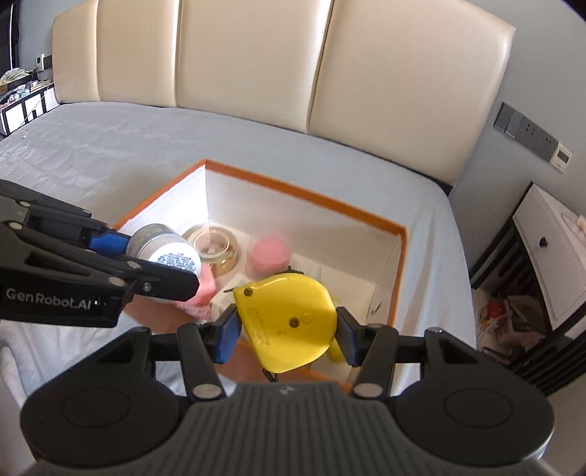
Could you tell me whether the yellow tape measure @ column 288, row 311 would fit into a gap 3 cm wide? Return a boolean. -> false
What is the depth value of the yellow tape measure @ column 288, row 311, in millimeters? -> approx. 124 mm
